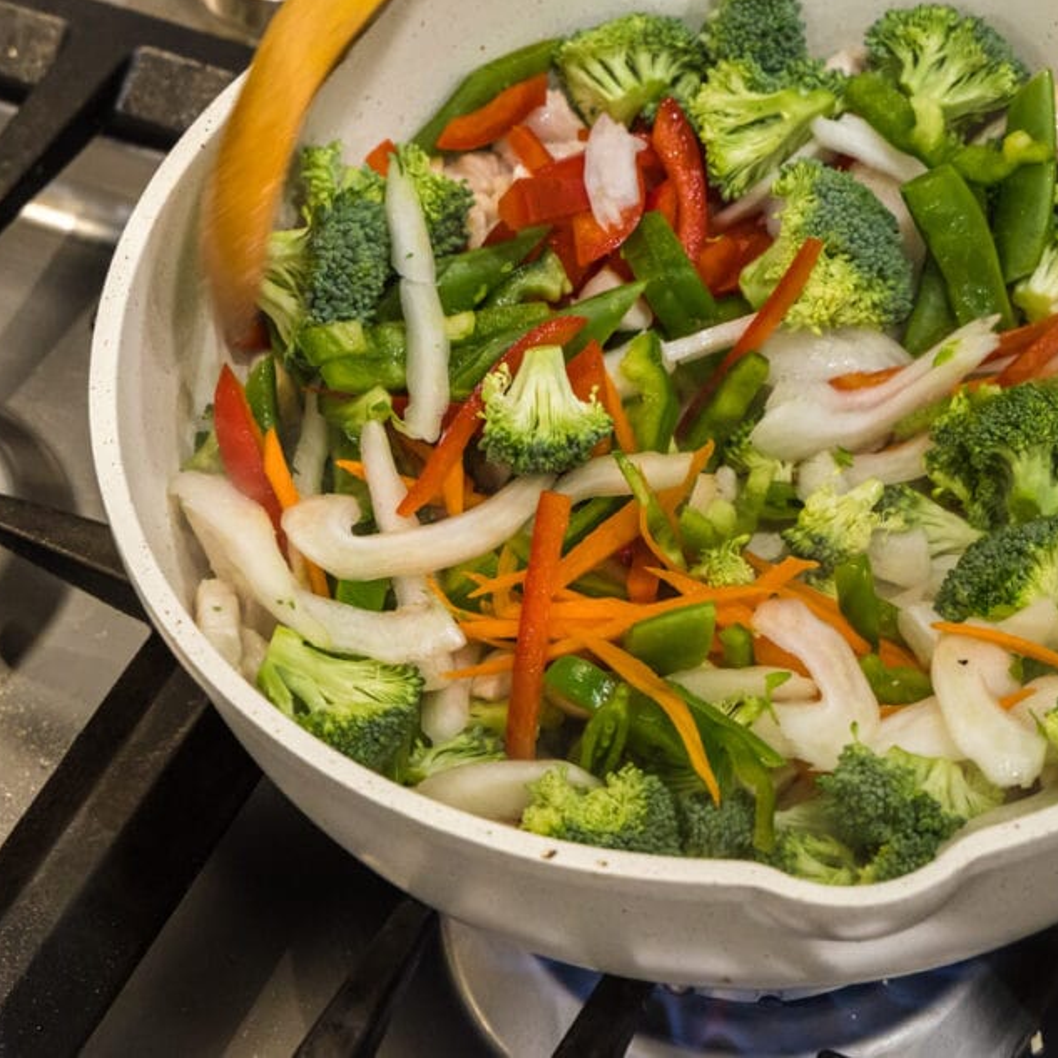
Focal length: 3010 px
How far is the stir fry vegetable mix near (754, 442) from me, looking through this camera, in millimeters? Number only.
692
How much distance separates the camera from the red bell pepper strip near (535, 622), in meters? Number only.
0.649
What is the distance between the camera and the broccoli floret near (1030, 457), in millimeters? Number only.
676
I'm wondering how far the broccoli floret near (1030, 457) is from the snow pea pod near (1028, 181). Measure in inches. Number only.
3.3
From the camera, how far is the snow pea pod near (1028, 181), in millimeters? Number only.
725
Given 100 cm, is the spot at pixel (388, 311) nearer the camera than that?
yes
